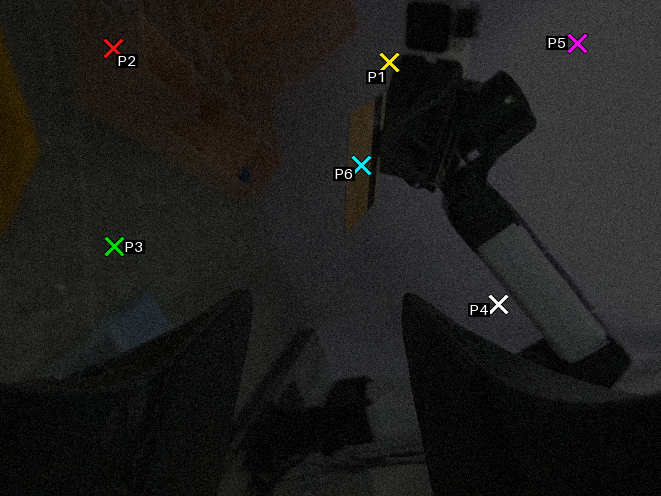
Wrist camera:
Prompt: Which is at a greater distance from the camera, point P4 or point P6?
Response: Point P4.

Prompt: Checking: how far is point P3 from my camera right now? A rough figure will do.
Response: ~394 mm.

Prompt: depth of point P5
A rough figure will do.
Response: ~657 mm.

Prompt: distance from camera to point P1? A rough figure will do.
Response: ~724 mm.

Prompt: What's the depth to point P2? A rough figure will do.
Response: ~387 mm.

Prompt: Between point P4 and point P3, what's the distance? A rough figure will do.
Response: ~660 mm.

